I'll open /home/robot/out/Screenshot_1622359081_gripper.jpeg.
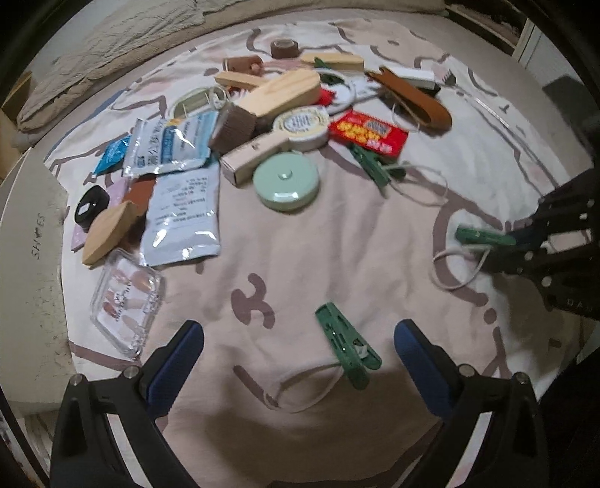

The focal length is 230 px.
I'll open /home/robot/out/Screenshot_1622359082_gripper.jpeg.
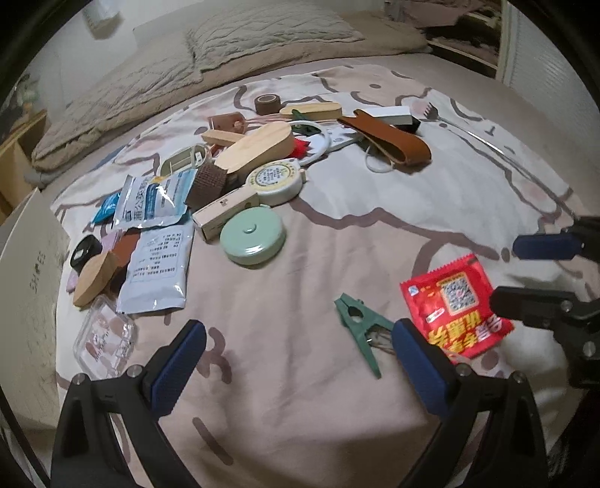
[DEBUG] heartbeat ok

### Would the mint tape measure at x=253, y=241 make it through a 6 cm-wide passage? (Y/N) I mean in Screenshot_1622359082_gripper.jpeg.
Y

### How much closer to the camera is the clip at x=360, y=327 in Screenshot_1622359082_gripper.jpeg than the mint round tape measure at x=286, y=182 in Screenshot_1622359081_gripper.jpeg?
3.0 cm

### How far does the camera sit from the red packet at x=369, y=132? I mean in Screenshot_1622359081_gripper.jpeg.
16.1 cm

